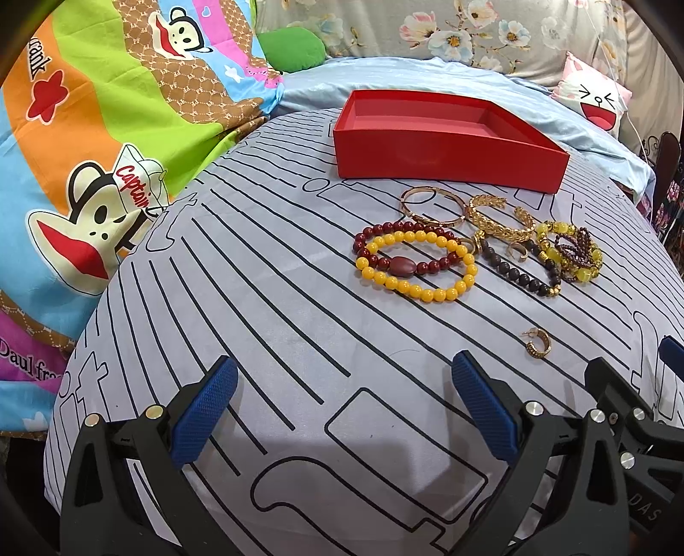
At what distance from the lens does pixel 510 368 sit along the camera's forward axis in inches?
4.40

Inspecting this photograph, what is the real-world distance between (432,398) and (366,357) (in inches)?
1.55

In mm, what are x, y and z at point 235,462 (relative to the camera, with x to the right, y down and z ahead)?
(-50, 87, 93)

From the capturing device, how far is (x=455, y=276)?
15.6 cm

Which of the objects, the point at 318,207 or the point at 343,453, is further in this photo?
the point at 318,207

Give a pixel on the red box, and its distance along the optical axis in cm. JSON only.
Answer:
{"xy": [445, 158], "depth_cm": 20.6}

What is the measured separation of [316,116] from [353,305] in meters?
0.406

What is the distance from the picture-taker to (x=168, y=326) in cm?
14.7

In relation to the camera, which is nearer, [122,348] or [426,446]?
[426,446]

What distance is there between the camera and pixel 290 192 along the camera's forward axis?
0.236 meters

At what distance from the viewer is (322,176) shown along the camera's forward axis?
0.816 feet

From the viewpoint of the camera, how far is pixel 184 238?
20.6 cm

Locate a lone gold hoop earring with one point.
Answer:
(540, 343)

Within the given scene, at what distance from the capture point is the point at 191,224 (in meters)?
0.218

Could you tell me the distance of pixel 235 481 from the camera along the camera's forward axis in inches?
3.42

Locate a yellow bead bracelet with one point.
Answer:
(417, 265)

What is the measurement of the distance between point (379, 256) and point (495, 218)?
0.361 feet

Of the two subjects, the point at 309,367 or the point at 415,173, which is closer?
the point at 309,367

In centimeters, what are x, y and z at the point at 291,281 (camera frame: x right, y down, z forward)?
(-3.2, 0.2, 16.4)

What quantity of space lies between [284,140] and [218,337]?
30.2cm

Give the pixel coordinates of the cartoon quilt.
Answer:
[86, 150]
